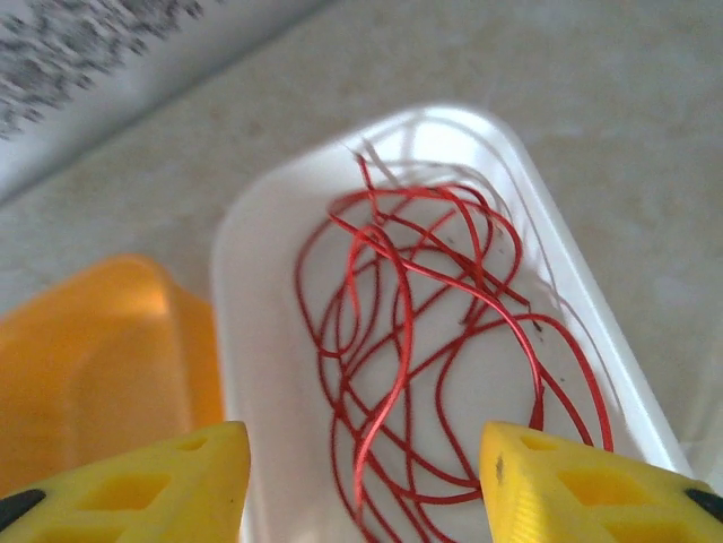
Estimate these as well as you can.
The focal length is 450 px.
(1) Looking at this shot, are the fingertips on the left side of the white tray @ 272,389?
Solution: no
(2) Does the gripper overshoot the orange tray @ 109,367 with its fingertips when it advances 24 centimetres in its pointing direction?
Solution: yes
(3) If I nudge the gripper to the left, will it move toward the orange tray @ 109,367?
Solution: yes
(4) Would 5 centimetres of travel straight ahead put the fingertips short of the white tray @ 272,389?
Solution: yes
